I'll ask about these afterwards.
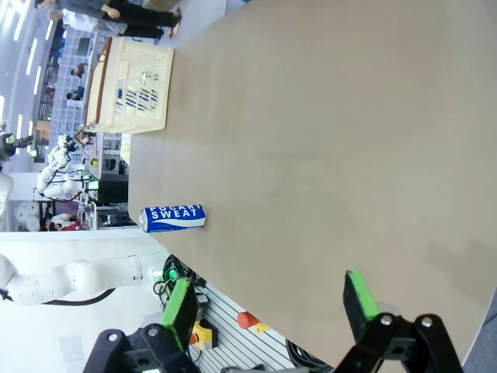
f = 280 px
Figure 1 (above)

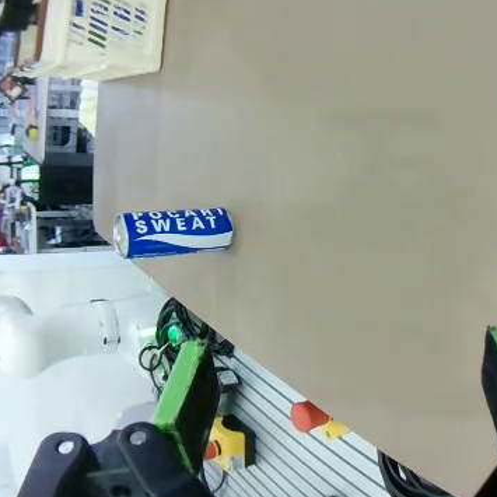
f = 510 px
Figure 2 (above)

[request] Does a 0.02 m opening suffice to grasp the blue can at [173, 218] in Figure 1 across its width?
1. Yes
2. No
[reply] 2. No
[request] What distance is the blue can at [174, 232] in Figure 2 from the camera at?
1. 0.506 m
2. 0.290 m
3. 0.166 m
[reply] 1. 0.506 m
